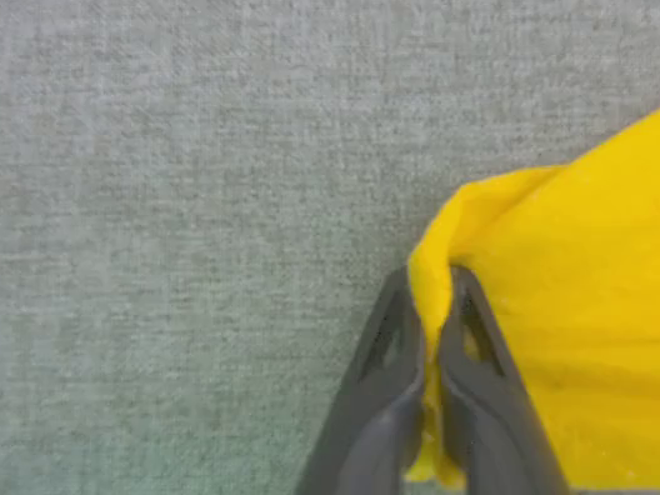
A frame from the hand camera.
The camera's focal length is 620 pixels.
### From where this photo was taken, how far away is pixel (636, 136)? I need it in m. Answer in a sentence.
The distance from the camera to pixel (636, 136) is 0.101m.

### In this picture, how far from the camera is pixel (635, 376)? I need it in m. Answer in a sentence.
The distance from the camera to pixel (635, 376) is 0.102m.

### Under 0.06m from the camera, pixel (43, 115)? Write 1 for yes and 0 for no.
0

